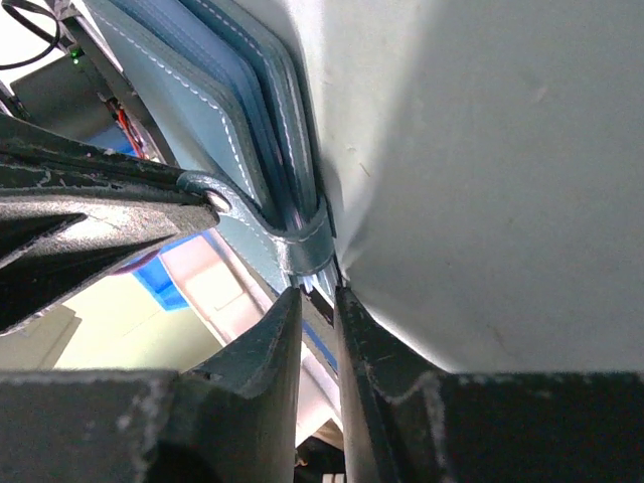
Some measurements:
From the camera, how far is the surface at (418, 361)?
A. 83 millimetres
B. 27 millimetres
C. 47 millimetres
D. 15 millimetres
A
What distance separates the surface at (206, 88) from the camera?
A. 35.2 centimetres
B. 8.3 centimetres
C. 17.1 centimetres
B
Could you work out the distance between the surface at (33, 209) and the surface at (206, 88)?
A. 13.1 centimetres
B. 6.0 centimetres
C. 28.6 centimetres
B
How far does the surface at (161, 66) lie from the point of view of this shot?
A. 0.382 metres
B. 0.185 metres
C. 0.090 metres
C
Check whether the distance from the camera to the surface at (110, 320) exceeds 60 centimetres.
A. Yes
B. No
A
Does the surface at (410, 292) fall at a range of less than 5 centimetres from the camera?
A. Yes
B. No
B
